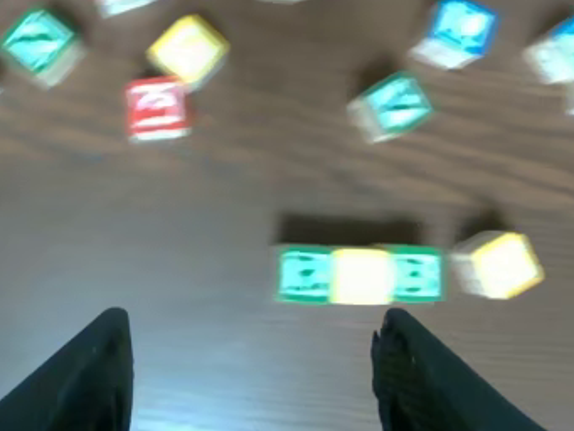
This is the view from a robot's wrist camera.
If the camera were centred on the green block located at (303, 258) and should pan to centre the pale yellow-faced cube located at (187, 53), which pan direction would be an error, left or right?
(A) left
(B) right
Answer: B
In image coordinates where y increases downward, which object has the bigger y value: the yellow cube located at (364, 266) or the pale yellow-faced cube located at (187, 53)?
(A) the pale yellow-faced cube
(B) the yellow cube
Answer: B
If the photo were rotated 90 degrees counterclockwise, would the yellow cube located at (364, 266) appear above or below the pale yellow-faced cube located at (187, 53)?
(A) above
(B) below
Answer: A
